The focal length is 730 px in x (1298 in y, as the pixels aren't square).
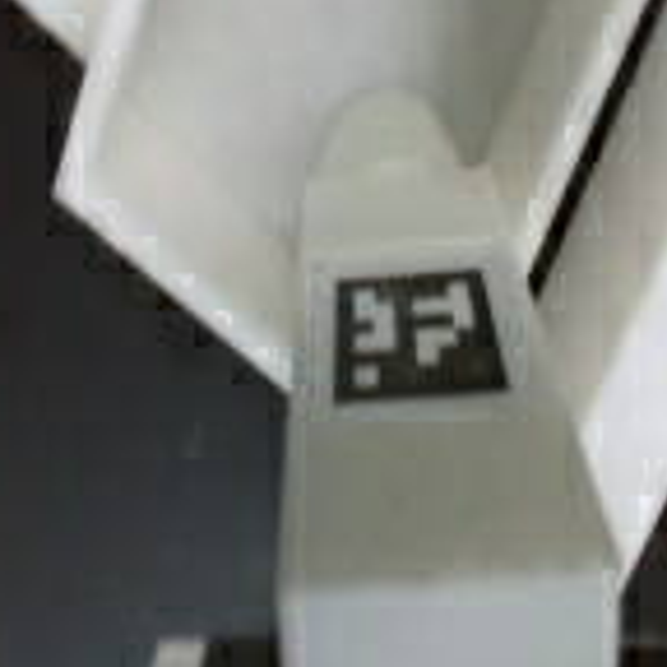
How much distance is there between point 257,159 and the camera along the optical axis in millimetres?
144

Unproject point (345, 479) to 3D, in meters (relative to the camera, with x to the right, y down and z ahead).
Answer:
(0.001, 0.008, 0.070)

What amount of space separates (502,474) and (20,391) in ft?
0.389

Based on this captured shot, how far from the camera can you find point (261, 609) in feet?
0.566

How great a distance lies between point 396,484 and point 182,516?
0.105 meters

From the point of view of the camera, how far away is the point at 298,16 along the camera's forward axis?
137mm

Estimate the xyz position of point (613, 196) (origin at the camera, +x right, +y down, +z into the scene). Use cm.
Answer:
(5.5, -1.5, 14.1)

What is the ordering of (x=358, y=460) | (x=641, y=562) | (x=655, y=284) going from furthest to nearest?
(x=641, y=562) → (x=655, y=284) → (x=358, y=460)

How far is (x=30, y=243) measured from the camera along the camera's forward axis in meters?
0.148

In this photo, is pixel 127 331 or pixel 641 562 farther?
pixel 641 562

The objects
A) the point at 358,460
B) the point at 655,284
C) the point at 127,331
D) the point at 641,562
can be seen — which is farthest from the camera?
the point at 641,562

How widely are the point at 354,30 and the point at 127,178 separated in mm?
44

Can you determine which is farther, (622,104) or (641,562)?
(641,562)

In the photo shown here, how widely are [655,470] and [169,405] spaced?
0.098m

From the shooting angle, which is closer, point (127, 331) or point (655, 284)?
point (655, 284)

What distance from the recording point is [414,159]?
0.131m

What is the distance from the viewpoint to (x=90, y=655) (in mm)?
173

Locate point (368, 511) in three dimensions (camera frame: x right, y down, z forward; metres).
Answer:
(0.003, 0.009, 0.067)

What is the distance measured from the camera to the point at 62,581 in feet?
0.550

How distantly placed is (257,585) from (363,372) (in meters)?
0.098

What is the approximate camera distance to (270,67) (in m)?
0.139

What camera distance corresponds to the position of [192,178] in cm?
13.9
